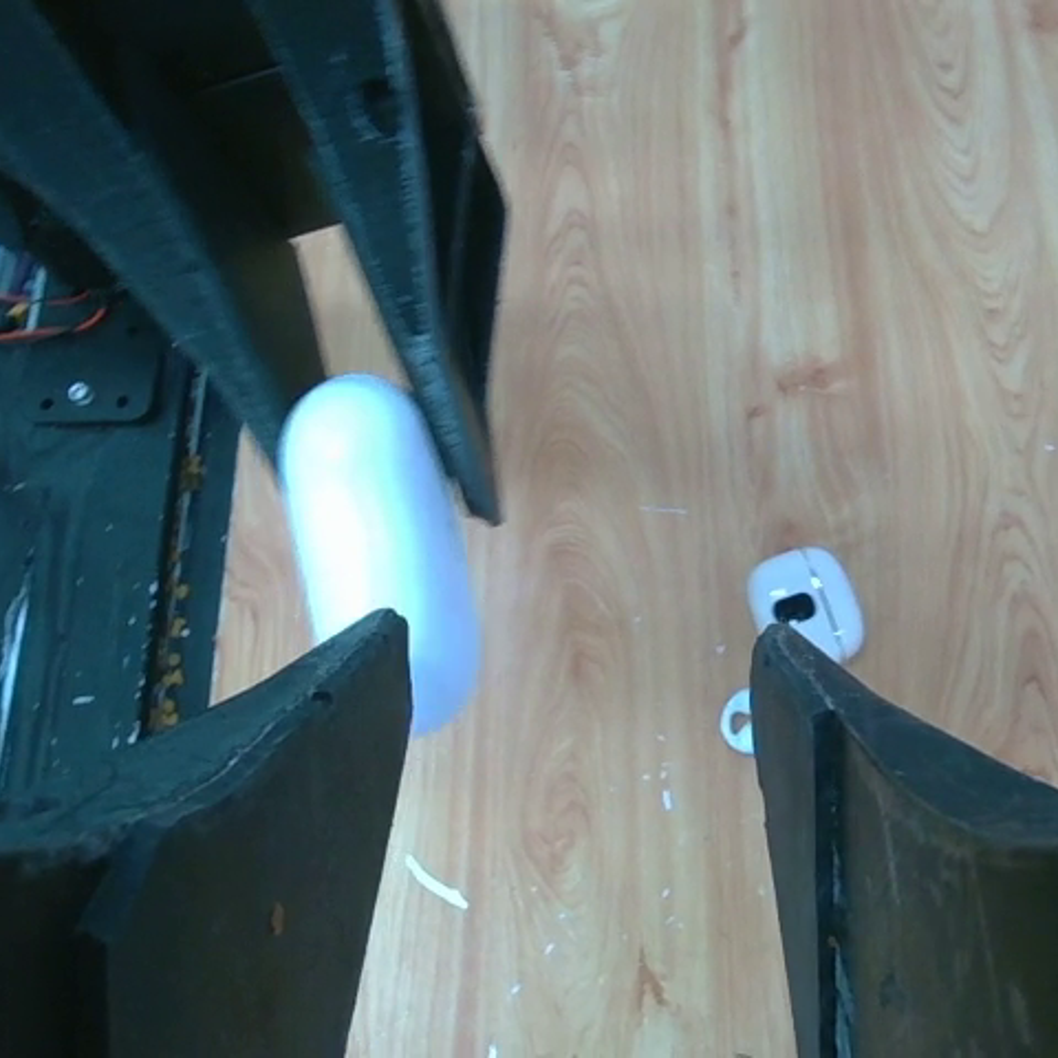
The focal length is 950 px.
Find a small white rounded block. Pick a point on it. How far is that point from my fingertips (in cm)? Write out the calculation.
Where the fingertips would meet: at (578, 638), depth ≈ 14.9 cm
Small white rounded block: at (375, 527), depth ≈ 16.4 cm
Ahead = object depth - fingertip depth = 16.4 - 14.9 = 1.5 cm
Right of the fingertips ≈ -3.6 cm
Down from the fingertips ≈ -1.7 cm
Distance = sqrt(ahead^2 + right^2 + down^2) = sqrt(1.5^2 + (-3.6)^2 + (-1.7)^2) = 4.3 cm
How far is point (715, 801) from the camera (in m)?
0.41
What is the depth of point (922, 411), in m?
0.46
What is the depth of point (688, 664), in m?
0.43
